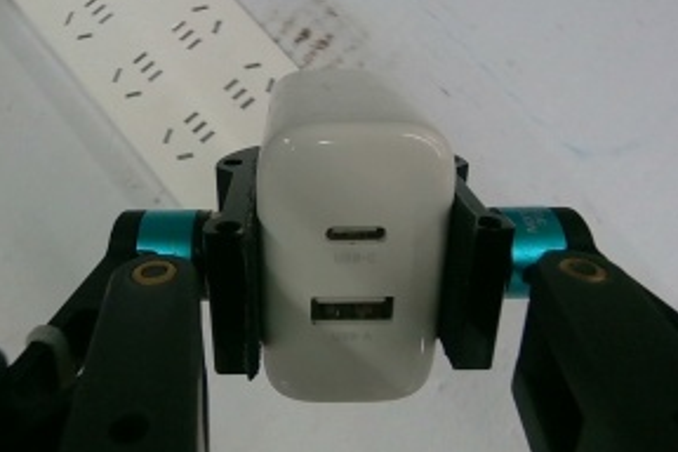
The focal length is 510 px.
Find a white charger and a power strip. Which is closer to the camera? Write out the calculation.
White charger: pixel (354, 173), depth ≈ 8.3 cm
Power strip: pixel (175, 60), depth ≈ 25.4 cm
Depths: 8.3 < 25.4
Answer: white charger
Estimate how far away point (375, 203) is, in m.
0.085
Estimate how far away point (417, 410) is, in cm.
24.7
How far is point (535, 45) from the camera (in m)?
0.277
